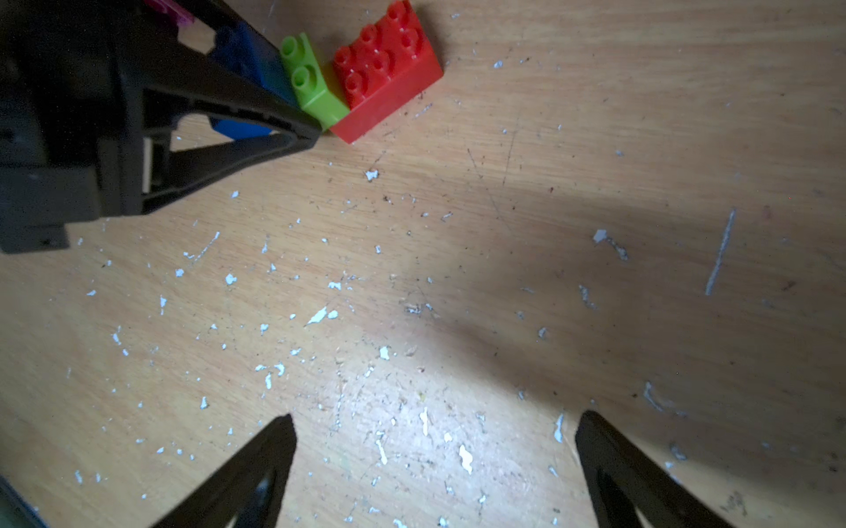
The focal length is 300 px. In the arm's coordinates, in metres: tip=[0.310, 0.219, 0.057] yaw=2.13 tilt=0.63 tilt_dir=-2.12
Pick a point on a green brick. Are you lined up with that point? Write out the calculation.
Green brick: at (315, 85)
Going straight down, the gripper lands at: (461, 384)
Gap right in the image ≈ -0.059 m
Gap up in the image ≈ 0.130 m
Image right, in the arm's axes = (cos(yaw), sin(yaw)) = (cos(2.13), sin(2.13)) = (-0.531, 0.848)
Image up, in the arm's axes = (-sin(yaw), cos(yaw)) = (-0.848, -0.531)
Move = gap right * image right + gap up * image up = -0.059 * (-0.531, 0.848) + 0.130 * (-0.848, -0.531) = (-0.079, -0.119) m
Target = tip + move = (0.310, 0.219) + (-0.079, -0.119) = (0.231, 0.100) m
Distance to move = sqrt((-0.079)^2 + (-0.119)^2) = 0.143 m
Lined up (within 0.02 m)? 0.143 >= 0.02, so no
